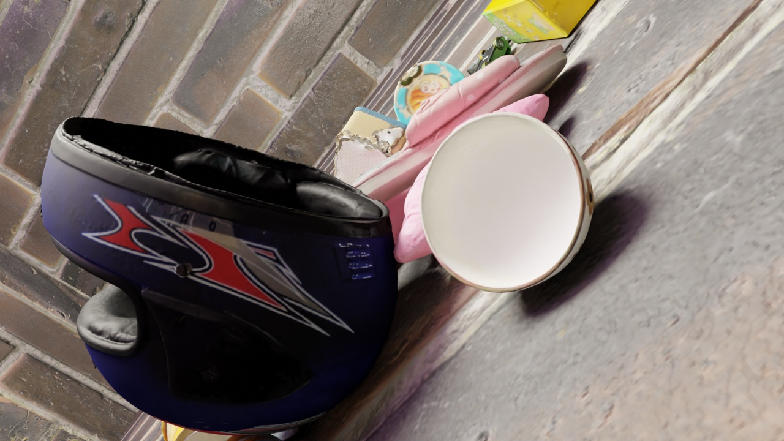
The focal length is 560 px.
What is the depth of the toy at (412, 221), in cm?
51.1
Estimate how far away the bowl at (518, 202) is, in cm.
37.4
